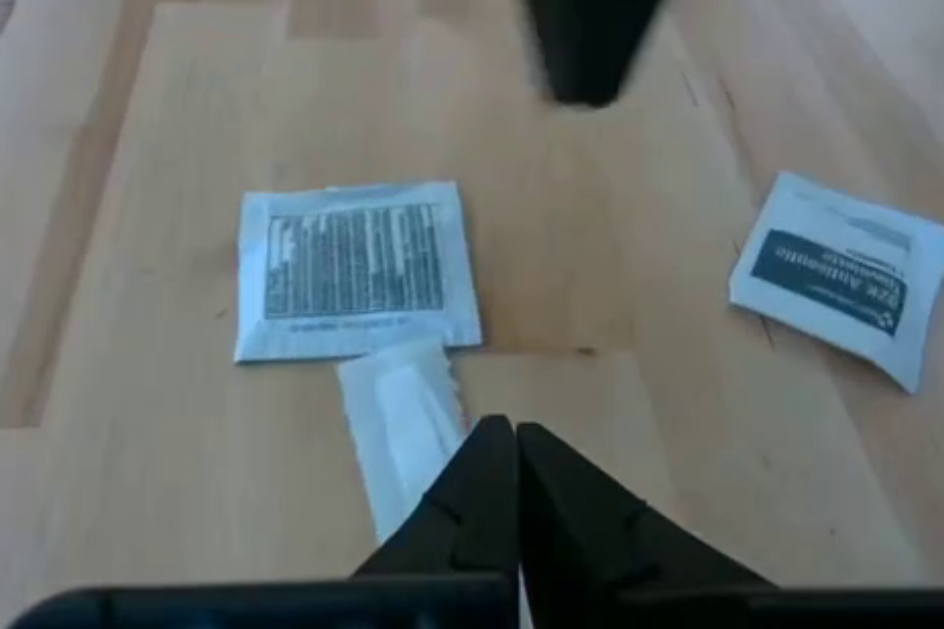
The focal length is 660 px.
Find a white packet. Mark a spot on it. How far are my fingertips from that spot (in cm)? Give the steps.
Where the fingertips would meet: at (522, 448), depth ≈ 11.0 cm
White packet: at (847, 259), depth ≈ 17.2 cm
Forward = object depth - fingertip depth = 17.2 - 11.0 = 6.2 cm
Right of the fingertips ≈ 9.1 cm
Down from the fingertips ≈ -3.8 cm
Straight-line distance = √(forward² + right² + down²) = √(6.2² + 9.1² + (-3.8)²) = 11.6 cm
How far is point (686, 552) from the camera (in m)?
0.064
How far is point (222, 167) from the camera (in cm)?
17.8
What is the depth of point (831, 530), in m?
0.134
